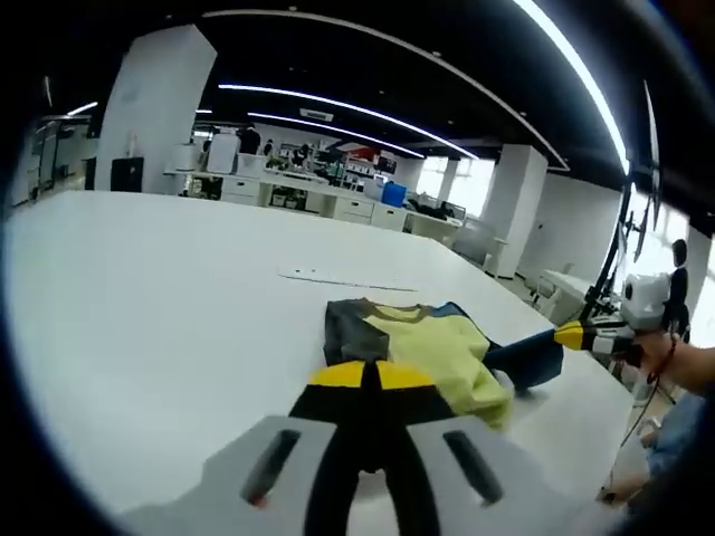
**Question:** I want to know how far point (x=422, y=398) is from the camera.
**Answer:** The depth is 76 millimeters.

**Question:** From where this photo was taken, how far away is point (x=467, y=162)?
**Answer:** Around 5530 millimeters.

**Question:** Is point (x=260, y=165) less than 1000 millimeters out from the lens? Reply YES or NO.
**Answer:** NO

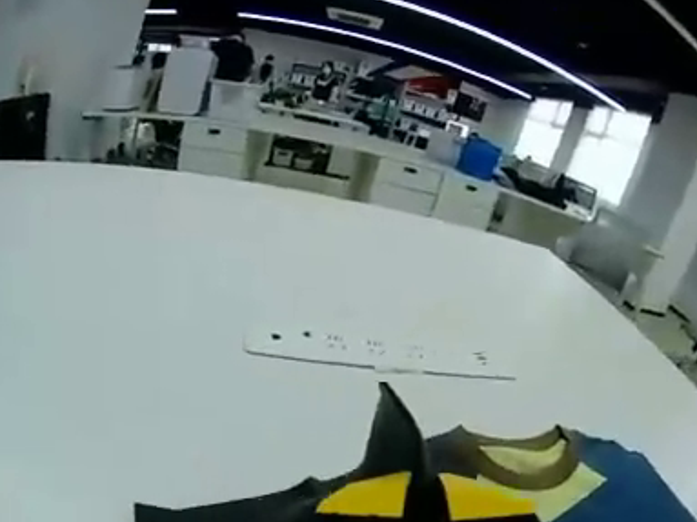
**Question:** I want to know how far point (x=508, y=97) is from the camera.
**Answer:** The depth is 6313 millimeters.

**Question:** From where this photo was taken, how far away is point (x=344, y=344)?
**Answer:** Around 383 millimeters.

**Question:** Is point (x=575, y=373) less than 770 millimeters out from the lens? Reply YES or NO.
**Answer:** YES

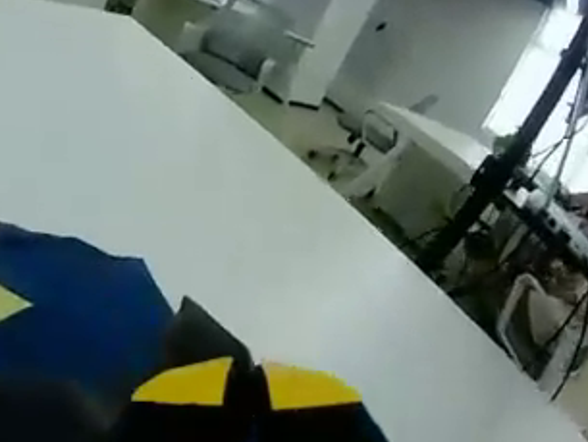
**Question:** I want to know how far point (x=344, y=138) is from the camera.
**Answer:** The depth is 4171 millimeters.

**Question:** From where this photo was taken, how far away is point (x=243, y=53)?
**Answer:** Around 2448 millimeters.

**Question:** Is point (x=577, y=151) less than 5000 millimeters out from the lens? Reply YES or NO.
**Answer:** YES

